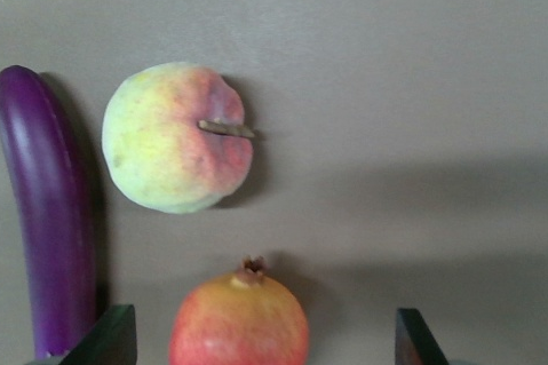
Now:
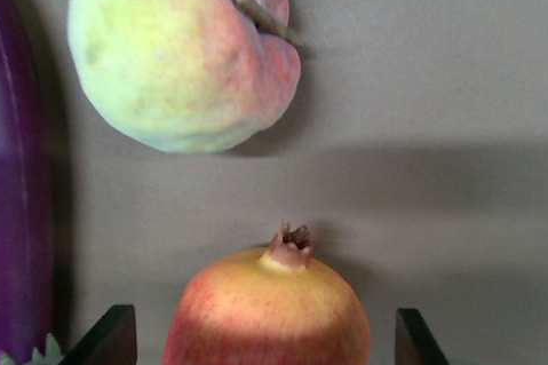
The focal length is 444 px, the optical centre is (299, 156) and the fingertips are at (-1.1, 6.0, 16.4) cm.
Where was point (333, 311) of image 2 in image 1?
[275, 312]
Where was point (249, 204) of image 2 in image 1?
[227, 241]
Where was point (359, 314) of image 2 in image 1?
[296, 313]
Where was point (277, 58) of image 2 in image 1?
[232, 152]
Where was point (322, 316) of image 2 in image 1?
[267, 315]
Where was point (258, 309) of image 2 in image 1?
[226, 312]
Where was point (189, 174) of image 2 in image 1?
[183, 224]
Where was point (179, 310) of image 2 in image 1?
[178, 317]
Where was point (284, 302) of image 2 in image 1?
[242, 307]
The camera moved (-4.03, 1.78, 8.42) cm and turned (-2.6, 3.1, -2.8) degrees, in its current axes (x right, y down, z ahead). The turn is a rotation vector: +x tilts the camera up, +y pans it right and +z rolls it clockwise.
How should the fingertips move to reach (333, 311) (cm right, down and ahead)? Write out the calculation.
Same point in image 1: (275, 312)
Lens distortion: small
Corrected for the turn = (275, 312) rotated by (2.6, -3.1, 2.8) degrees = (244, 288)
Shift in x = 244 - 333 = -89 px
Pixels from centre = 244 - 299 = -55 px
Depth = (focal length * move right - pixels from centre * move ahead) / shift = (444 * (-4.03) - (-55) * 8.42) / (-89) = (-1789.32 - (-463.1)) / (-89) = -1326.22 / (-89) = 14.9 cm
Right of the camera = (x - centre x) * depth / focal length = (333 - 299) * 14.9 / 444 = 1.1 cm
Down from the camera = (y - centre y) * depth / focal length = (311 - 156) * 14.9 / 444 = 5.2 cm
From the fingertips = (right, down, depth) - fingertips = (1.1, 5.2, 14.9) - (-1.1, 6.0, 16.4) = (2.2, -0.8, -1.5) cm
Would the fingertips close on that exact spot? maybe
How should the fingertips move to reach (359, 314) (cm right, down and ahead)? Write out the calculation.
Same point in image 1: (296, 313)
Lens distortion: small
Corrected for the turn = (296, 313) rotated by (2.6, -3.1, 2.8) degrees = (265, 290)
Shift in x = 265 - 359 = -94 px
Pixels from centre = 265 - 299 = -34 px
Depth = (focal length * move right - pixels from centre * move ahead) / shift = (444 * (-4.03) - (-34) * 8.42) / (-94) = (-1789.32 - (-286.28)) / (-94) = -1503.04 / (-94) = 16.0 cm
Right of the camera = (x - centre x) * depth / focal length = (359 - 299) * 16.0 / 444 = 2.2 cm
Down from the camera = (y - centre y) * depth / focal length = (314 - 156) * 16.0 / 444 = 5.7 cm
From the fingertips = (right, down, depth) - fingertips = (2.2, 5.7, 16.0) - (-1.1, 6.0, 16.4) = (3.3, -0.3, -0.4) cm
Would the fingertips close on that exact spot? maybe
